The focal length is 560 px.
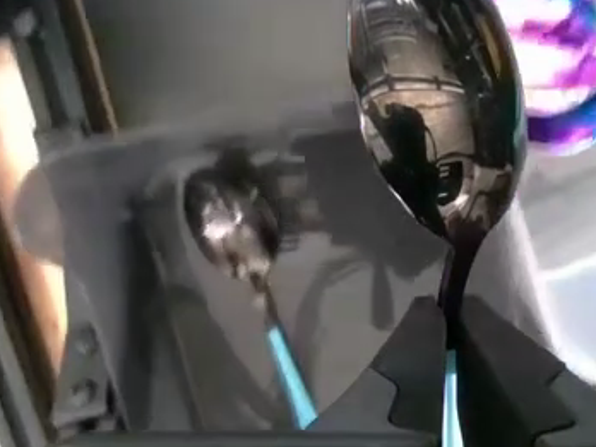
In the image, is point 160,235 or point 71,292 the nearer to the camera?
point 71,292

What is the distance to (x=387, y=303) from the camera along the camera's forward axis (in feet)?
0.820

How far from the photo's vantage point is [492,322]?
8.7 cm

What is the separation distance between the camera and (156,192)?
244 mm

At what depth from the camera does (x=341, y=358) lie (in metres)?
0.258

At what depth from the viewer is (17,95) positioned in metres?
0.230

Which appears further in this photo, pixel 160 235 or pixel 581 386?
pixel 160 235

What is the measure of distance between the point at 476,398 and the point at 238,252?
156mm

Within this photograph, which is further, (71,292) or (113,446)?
(71,292)

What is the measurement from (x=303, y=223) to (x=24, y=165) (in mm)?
110

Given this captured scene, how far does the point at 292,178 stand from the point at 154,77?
0.070m

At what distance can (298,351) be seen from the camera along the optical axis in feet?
0.846

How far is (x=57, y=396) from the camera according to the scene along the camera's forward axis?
199 millimetres

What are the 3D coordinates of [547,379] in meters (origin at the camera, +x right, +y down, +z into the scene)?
(0.032, 0.020, 0.066)

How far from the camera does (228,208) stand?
21.9 cm

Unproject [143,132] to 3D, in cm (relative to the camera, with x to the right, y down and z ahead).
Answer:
(-6.1, -3.7, 23.6)

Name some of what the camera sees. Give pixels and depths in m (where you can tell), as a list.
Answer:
- dark mirror bowl (435, 72)
- like spoon (244, 235): 0.222 m

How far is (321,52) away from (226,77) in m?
0.041
